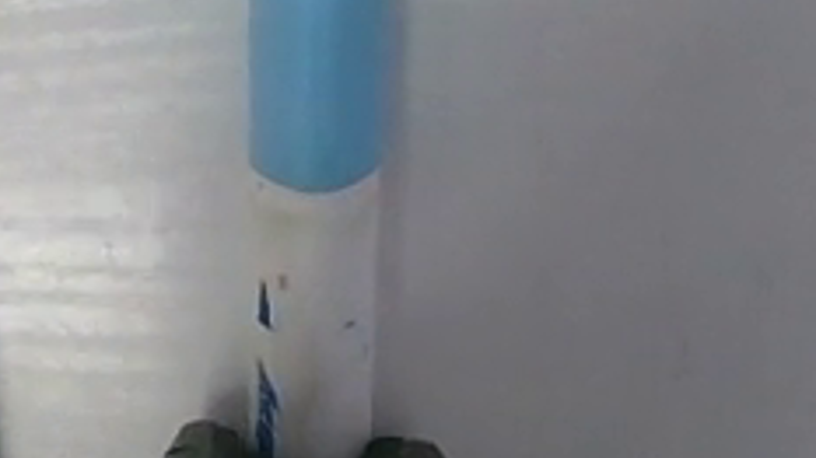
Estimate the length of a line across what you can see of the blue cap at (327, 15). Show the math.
Real span ≈ 1.3 cm
Edge pixels: (253, 15), (390, 15)
Span in pixels = 390 - 253 = 137 px
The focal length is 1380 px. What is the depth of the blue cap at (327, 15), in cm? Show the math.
Depth = focal length · real span / span in pixels = 1380 · 1.3 / 137 = 13.1 cm
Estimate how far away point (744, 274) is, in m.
0.14
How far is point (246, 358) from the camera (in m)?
0.15
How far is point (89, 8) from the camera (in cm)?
13.4
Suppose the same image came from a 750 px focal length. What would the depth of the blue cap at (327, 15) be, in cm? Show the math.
Depth = focal length · real span / span in pixels = 750 · 1.3 / 137 = 7.1 cm
